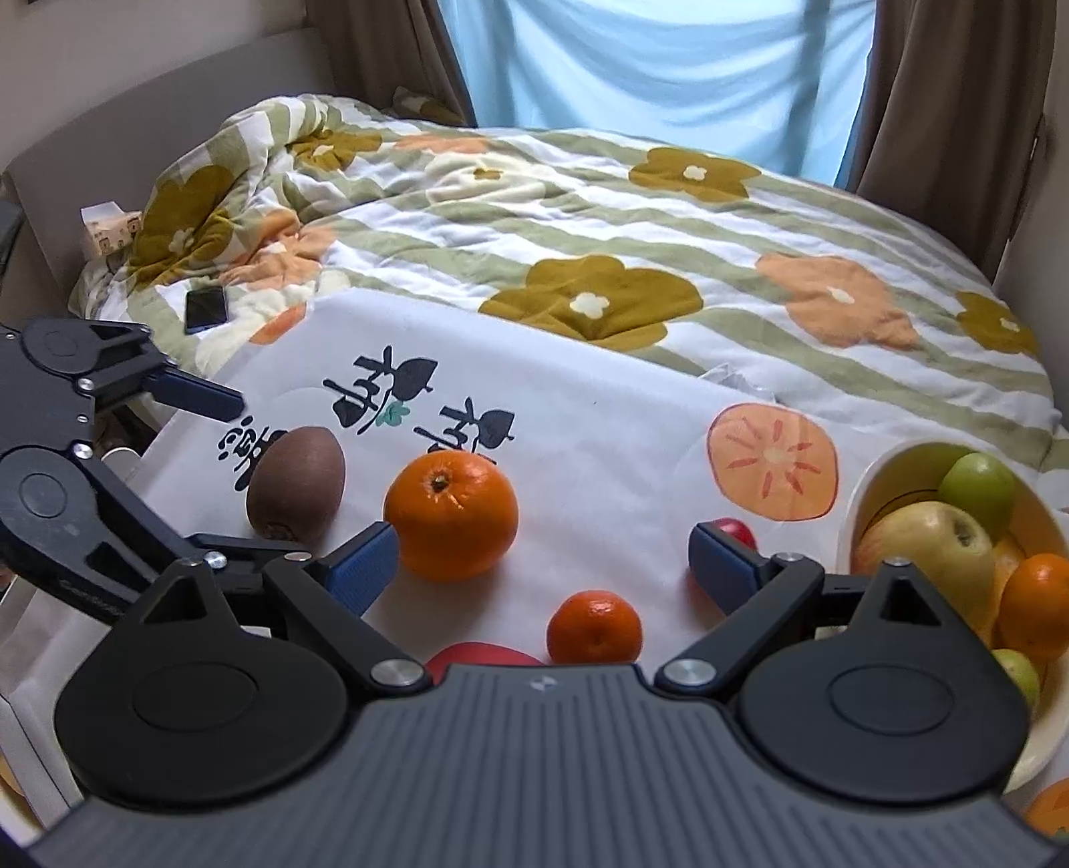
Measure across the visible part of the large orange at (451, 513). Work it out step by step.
Actual span ≈ 5.6 cm
Opposite edges: (428, 452), (476, 576)
Span in pixels = √((476 − 428)² + (576 − 452)²) = 133 px
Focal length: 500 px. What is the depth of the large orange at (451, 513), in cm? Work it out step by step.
Distance = focal length × actual span ÷ span in pixels = 500 × 5.6 ÷ 133 = 21.1 cm
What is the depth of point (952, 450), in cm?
21.1
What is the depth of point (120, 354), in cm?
17.0
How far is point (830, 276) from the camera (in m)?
0.71
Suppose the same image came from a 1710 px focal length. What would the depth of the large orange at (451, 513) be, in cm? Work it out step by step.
Distance = focal length × actual span ÷ span in pixels = 1710 × 5.6 ÷ 133 = 72.0 cm
